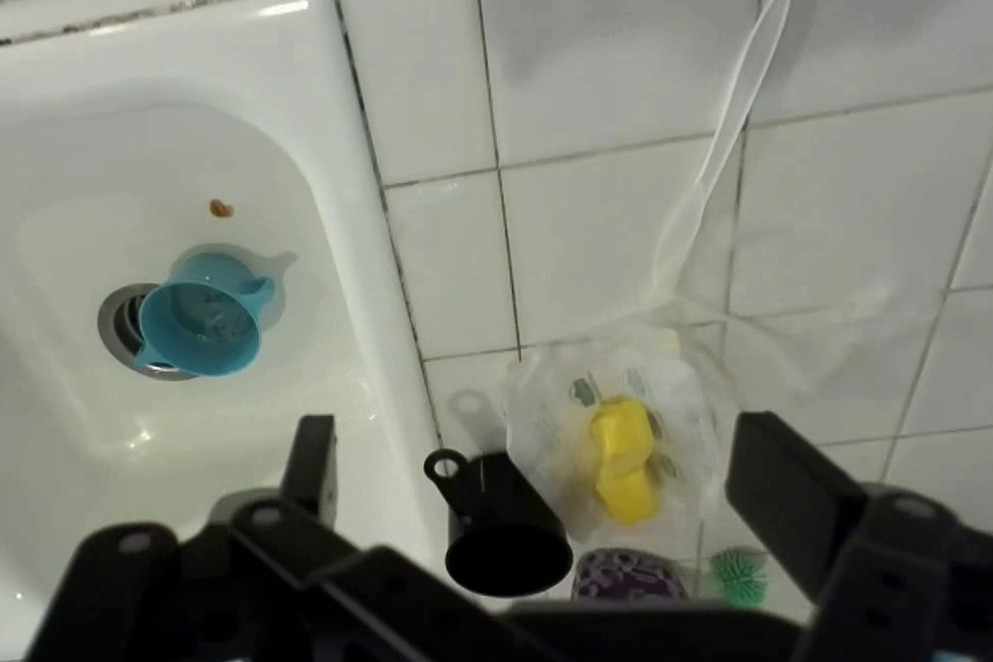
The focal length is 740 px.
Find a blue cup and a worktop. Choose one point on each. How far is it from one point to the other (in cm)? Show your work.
Blue cup: pixel (204, 321), depth ~ 60.6 cm
Worktop: pixel (603, 231), depth ~ 36.5 cm
Gap in the image plane ~ 26.2 cm
Depth gap = 60.6 - 36.5 = 24.1 cm
Total distance = sqrt(gap in the image plane**2 + depth gap**2) = sqrt(26.2**2 + 24.1**2) = 35.6 cm
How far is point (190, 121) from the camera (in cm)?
52.1
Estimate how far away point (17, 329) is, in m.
0.654
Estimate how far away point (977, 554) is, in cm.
11.2
